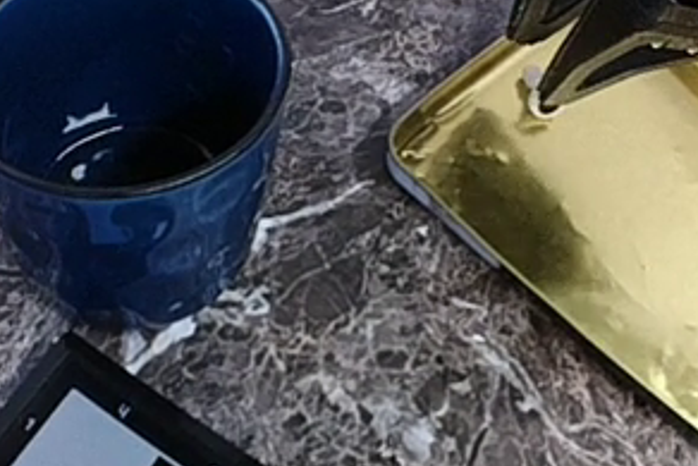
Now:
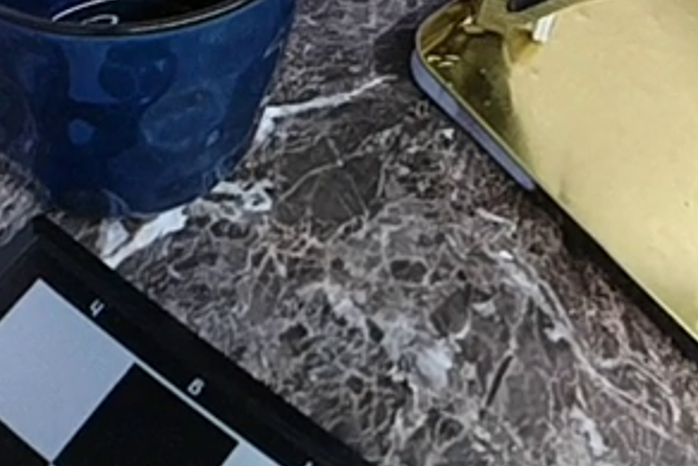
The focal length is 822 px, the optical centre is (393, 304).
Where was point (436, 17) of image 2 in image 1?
[405, 119]
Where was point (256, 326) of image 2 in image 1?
[262, 416]
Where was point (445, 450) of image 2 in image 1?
out of view
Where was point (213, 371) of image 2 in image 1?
[226, 460]
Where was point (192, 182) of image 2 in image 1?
[199, 296]
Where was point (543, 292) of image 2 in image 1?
[514, 369]
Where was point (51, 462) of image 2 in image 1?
out of view
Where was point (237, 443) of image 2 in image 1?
out of view
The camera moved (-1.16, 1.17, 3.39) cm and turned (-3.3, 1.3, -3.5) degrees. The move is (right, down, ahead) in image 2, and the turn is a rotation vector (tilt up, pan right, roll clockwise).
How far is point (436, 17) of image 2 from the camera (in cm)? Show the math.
Match in image 1: (405, 119)
Lens distortion: too large to triangulate
Depth ≈ 26.7 cm
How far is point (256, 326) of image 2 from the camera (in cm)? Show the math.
Match in image 1: (262, 416)
Lens distortion: small
Without the rotation = (262, 416) rotated by (3.3, -1.3, 3.5) degrees = (238, 360)
Shift in y = 360 − 326 = 34 px
Pixels from centre = 360 − 304 = 56 px
Depth = (focal length × move down − pixels from centre × move ahead) / shift = (822 × 1.17 − 56 × 3.39) / 34 = (961.74 − 189.84) / 34 = 771.9 / 34 = 22.7 cm
